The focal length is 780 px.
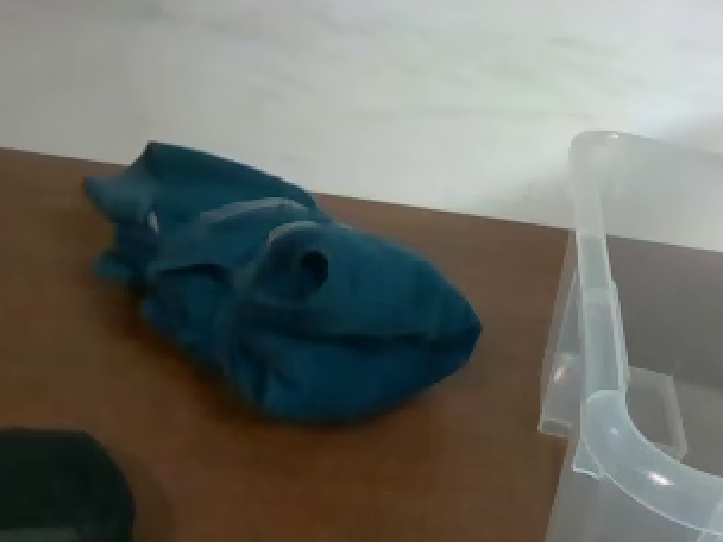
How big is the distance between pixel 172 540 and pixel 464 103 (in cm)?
40.5

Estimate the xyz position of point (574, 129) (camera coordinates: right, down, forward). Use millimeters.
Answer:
(167, -110, 602)

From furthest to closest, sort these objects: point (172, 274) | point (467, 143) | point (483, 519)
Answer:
1. point (467, 143)
2. point (172, 274)
3. point (483, 519)

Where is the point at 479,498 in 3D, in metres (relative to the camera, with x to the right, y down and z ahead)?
(0.054, 0.105, 0.350)

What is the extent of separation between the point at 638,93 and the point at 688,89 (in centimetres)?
3.8

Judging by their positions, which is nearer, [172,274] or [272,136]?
[172,274]

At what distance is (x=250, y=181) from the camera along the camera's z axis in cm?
46.7

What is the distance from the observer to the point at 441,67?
586mm

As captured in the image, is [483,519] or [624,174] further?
[624,174]

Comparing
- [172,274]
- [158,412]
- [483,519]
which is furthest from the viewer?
[172,274]

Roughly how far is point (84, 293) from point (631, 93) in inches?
16.43

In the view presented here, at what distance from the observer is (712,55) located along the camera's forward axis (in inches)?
22.50

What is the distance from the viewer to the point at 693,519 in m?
0.163

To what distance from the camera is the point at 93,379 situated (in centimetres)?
39.2

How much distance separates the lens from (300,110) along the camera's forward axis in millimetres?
608

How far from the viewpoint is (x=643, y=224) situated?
403 mm

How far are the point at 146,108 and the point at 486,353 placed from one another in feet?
1.105

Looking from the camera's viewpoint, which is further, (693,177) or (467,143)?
(467,143)

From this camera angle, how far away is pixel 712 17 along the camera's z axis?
55.9cm

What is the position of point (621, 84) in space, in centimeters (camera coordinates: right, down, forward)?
(19.8, -14.1, 58.4)

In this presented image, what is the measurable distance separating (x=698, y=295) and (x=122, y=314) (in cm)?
32.4

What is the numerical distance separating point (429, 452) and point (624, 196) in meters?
0.166

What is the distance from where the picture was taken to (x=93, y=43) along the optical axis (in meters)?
0.593
